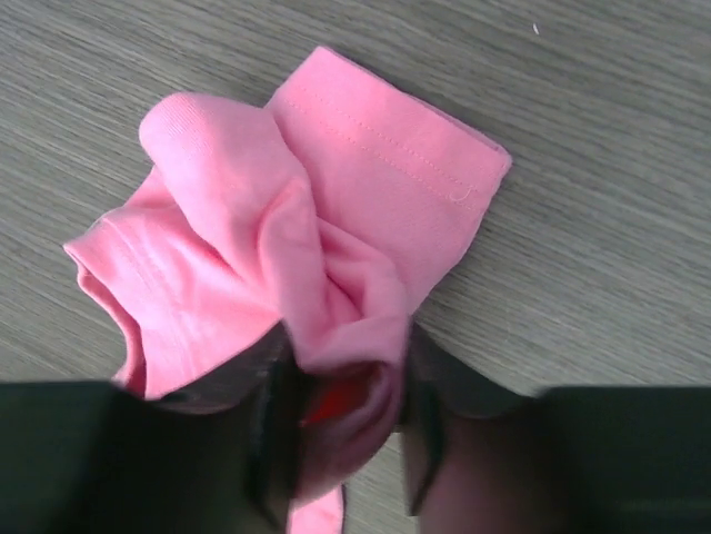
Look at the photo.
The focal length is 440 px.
For the spot at pixel (58, 297) and the spot at pixel (136, 475), which is farther from the camera?
the spot at pixel (58, 297)

How far back from the lens is the spot at pixel (168, 132)?
132 mm

What depth would a depth sensor at the camera report for the spot at pixel (593, 121)?
134 mm

